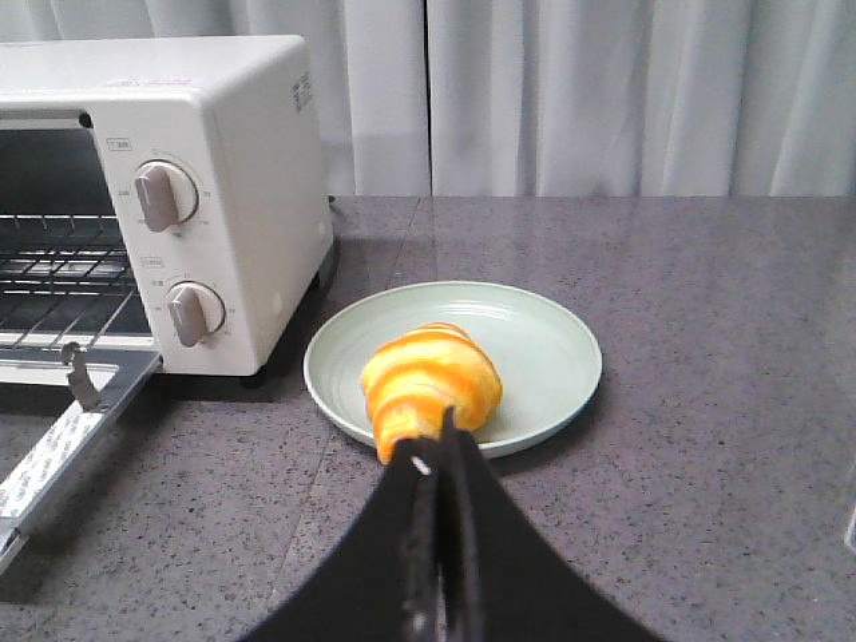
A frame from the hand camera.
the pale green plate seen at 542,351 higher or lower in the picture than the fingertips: higher
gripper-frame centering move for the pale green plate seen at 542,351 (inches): right 3.1; down 4.9
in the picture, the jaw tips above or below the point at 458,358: below
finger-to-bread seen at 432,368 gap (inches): 9.7
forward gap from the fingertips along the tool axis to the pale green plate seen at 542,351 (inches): 13.0
